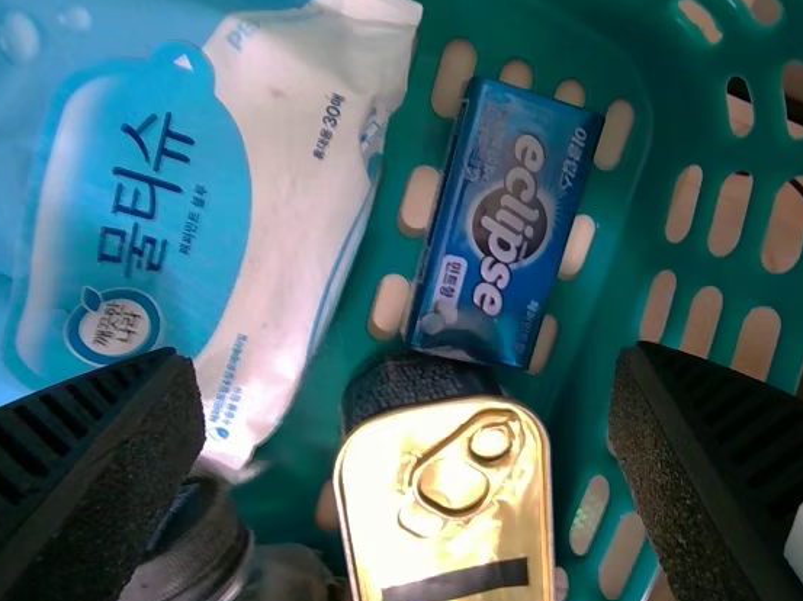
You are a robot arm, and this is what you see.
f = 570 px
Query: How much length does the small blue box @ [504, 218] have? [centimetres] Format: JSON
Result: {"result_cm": 7.5}
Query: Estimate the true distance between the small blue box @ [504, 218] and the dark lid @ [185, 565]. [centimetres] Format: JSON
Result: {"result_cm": 12.2}
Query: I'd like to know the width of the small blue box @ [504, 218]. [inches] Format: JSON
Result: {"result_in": 1.5}
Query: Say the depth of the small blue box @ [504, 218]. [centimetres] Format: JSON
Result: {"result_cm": 15.7}
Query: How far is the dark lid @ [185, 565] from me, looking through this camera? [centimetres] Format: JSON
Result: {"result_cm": 13.9}
